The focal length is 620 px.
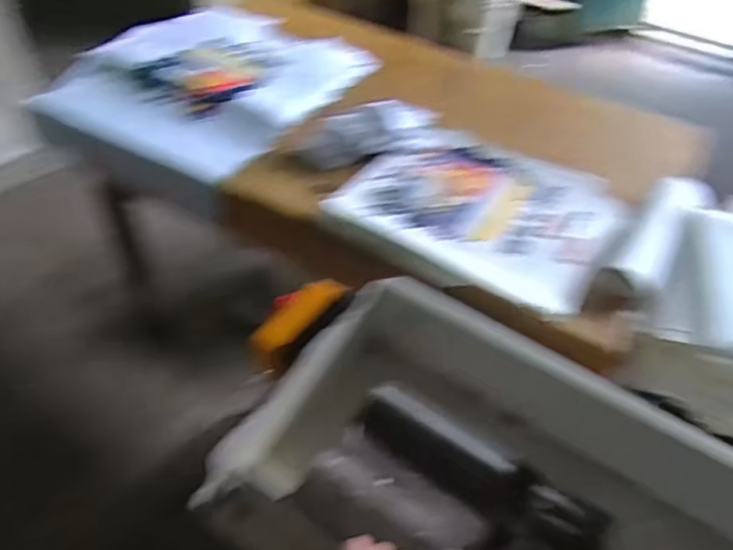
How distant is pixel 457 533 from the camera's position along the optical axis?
139.2cm

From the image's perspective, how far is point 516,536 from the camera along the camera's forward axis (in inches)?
51.91

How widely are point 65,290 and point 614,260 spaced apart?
5.769ft

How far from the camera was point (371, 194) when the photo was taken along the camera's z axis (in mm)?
1055

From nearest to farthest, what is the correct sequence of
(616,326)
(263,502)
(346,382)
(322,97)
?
(263,502), (346,382), (616,326), (322,97)

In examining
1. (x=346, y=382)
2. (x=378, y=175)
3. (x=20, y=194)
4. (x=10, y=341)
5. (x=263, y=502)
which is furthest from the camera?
(x=20, y=194)

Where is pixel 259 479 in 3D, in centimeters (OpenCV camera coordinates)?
(-10.6, 20.1, 61.2)

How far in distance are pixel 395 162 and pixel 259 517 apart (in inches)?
27.89

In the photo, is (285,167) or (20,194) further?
(20,194)

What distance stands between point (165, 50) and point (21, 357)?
1.18 meters

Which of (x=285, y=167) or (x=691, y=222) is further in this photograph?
(x=285, y=167)

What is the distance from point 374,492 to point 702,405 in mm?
869

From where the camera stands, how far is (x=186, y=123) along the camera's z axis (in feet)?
4.04

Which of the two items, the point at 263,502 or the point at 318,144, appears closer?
the point at 263,502

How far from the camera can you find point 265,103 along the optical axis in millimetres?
1262

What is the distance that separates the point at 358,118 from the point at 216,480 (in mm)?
773

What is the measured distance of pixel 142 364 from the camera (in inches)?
75.56

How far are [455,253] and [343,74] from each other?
559mm

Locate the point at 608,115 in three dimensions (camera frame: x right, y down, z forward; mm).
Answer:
(595, -393, 1543)

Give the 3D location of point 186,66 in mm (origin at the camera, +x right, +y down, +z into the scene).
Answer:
(-392, -456, 1352)

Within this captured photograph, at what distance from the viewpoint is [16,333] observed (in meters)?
2.02

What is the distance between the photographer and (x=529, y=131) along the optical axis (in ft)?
5.57

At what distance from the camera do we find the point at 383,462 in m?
1.54
